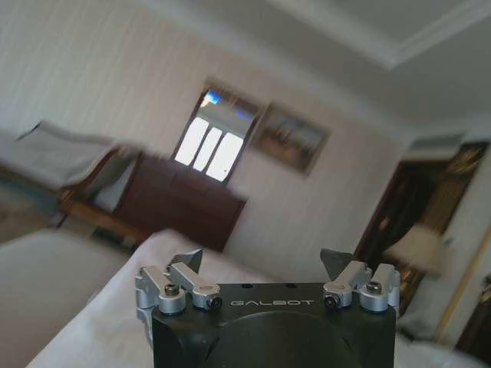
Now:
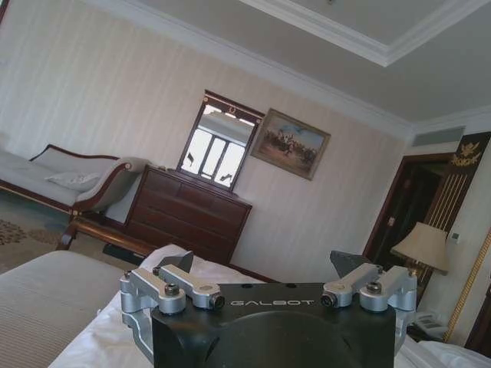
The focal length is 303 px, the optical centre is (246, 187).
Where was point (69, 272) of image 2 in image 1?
[58, 256]
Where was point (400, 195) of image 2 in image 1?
[395, 198]
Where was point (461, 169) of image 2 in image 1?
[457, 175]
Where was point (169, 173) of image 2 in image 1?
[163, 162]
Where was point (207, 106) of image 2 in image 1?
[207, 94]
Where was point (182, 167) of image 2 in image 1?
[177, 157]
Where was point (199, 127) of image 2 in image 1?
[197, 116]
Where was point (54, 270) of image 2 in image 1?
[41, 253]
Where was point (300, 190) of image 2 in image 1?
[295, 187]
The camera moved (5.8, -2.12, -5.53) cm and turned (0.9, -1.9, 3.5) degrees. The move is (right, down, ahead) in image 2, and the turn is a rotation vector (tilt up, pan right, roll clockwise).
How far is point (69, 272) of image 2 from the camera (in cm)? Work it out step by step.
Match in image 1: (58, 256)
Lens distortion: small
With the camera's turn undone = (58, 256) rotated by (-0.9, 1.9, -3.5) degrees = (76, 271)
Parallax in x = 76 - 69 = 7 px, too small to triangulate
Estimated depth ≈ 133.1 cm
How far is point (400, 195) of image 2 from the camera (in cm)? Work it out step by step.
Match in image 1: (395, 198)
Lens distortion: small
With the camera's turn undone = (395, 198) rotated by (-0.9, 1.9, -3.5) degrees = (408, 193)
Parallax in x = 408 - 400 = 8 px, too small to triangulate
Estimated depth ≈ 362.4 cm
